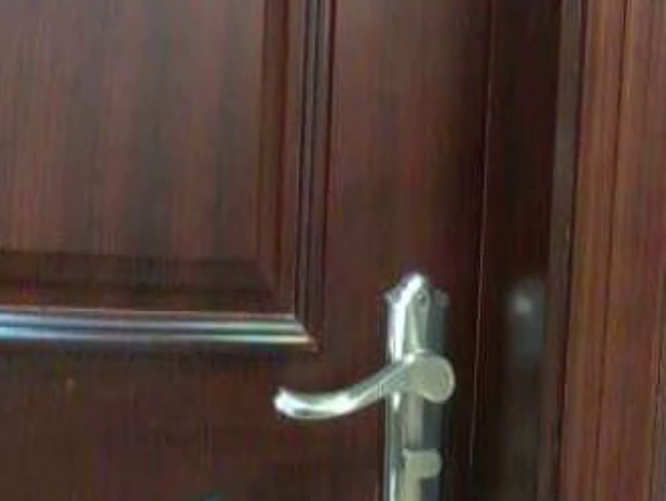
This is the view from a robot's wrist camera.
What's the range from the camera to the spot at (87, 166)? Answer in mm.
408 millimeters
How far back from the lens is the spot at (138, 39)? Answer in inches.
16.2 inches
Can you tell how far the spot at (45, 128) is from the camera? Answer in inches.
15.9 inches
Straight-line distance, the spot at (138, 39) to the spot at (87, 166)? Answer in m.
0.066 meters
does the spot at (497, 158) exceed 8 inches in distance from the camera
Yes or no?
yes
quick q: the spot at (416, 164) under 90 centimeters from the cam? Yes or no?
yes
